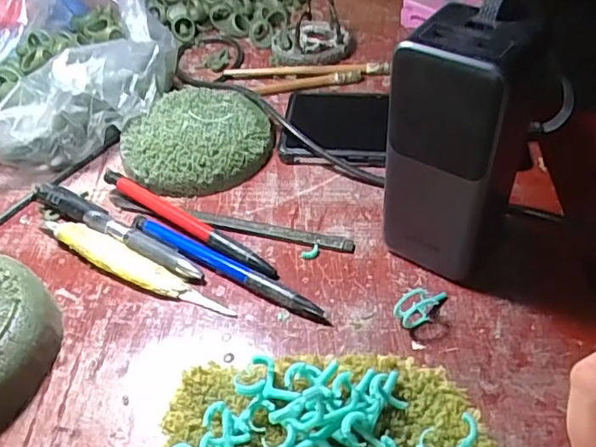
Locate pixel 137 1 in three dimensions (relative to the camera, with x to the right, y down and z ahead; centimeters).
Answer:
(-13.1, -18.2, 46.1)

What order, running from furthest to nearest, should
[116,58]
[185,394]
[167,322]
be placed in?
[116,58] → [167,322] → [185,394]

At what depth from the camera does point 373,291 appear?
1.024ft

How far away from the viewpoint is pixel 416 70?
9.48 inches

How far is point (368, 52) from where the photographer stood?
19.82 inches

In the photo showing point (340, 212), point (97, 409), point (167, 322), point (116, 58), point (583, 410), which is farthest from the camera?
point (116, 58)

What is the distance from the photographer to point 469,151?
0.825 ft

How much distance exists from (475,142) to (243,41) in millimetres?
340

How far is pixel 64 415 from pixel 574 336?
25.5cm

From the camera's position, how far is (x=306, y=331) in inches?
11.65

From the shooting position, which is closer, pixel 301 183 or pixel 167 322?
pixel 167 322

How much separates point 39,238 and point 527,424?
0.301m

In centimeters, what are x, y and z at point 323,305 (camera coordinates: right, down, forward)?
(1.4, 4.5, 30.8)

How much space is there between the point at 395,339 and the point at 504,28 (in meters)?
0.156

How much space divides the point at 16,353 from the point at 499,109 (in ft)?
0.808

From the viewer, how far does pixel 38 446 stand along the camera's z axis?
261 millimetres

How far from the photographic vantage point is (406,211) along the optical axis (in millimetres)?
302

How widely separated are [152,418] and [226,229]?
0.414 ft

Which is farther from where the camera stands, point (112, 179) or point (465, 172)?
point (112, 179)

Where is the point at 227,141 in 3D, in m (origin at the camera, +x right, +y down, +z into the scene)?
(-0.048, -0.056, 0.384)

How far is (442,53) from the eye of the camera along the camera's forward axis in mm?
232

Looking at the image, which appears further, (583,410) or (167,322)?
(167,322)

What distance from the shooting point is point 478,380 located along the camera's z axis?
0.270 m
